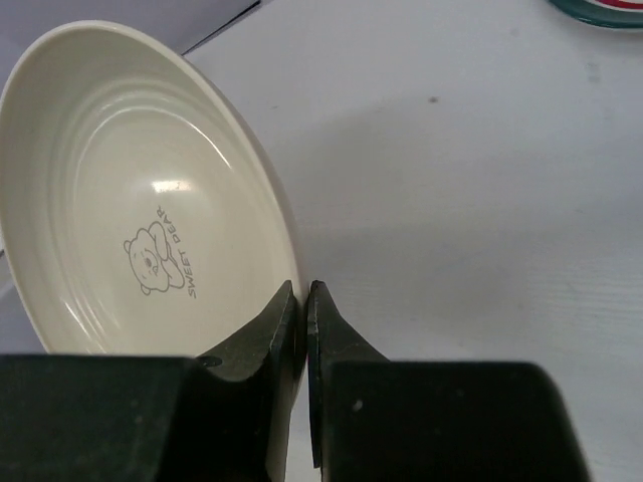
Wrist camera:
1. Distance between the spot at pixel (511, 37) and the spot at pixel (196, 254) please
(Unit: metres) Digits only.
0.279
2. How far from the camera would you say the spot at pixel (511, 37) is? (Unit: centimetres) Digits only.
29.1
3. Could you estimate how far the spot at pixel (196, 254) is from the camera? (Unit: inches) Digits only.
7.1
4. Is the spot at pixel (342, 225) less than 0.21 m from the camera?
no
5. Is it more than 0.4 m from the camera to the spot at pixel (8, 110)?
no
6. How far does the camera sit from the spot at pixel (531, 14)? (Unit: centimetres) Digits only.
28.4
